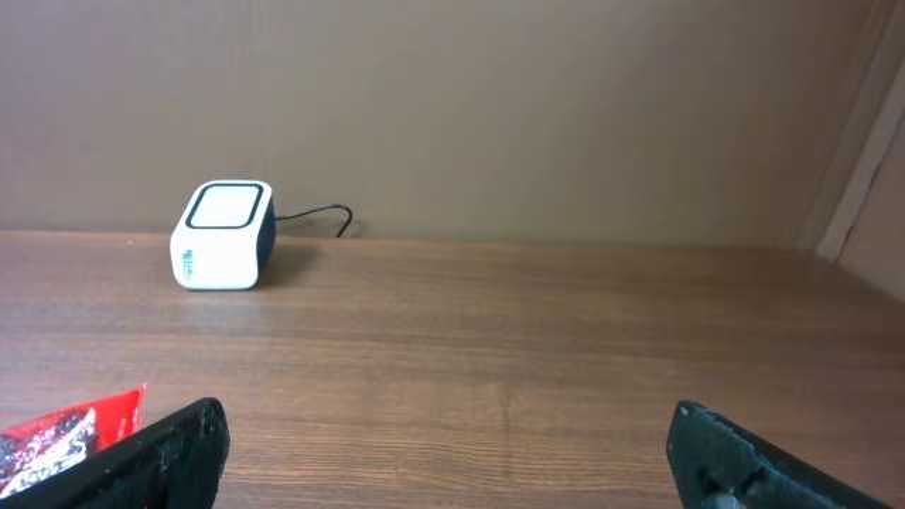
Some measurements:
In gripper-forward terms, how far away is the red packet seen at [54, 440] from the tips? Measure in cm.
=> Ignoring sideways offset, the red packet seen at [54, 440] is ahead of the fingertips along the approach axis by 11.9 centimetres.
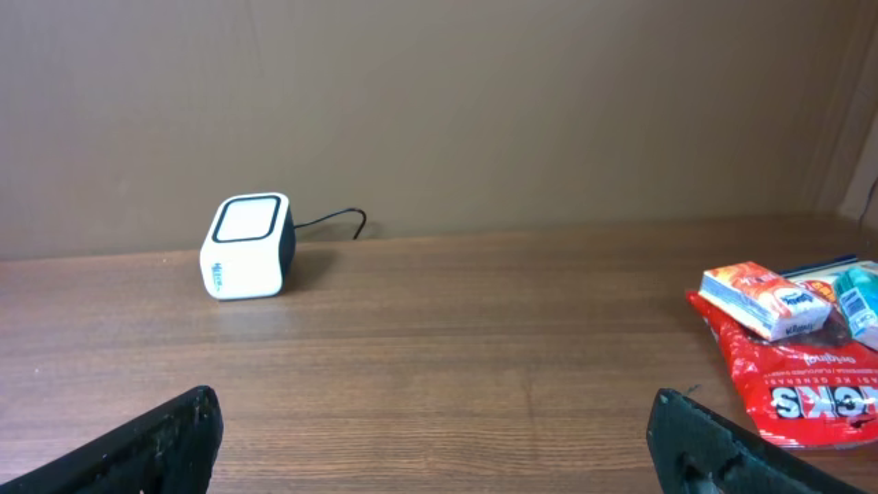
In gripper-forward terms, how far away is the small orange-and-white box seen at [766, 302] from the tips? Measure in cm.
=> Ignoring sideways offset, the small orange-and-white box seen at [766, 302] is ahead of the fingertips along the approach axis by 22.4 centimetres.
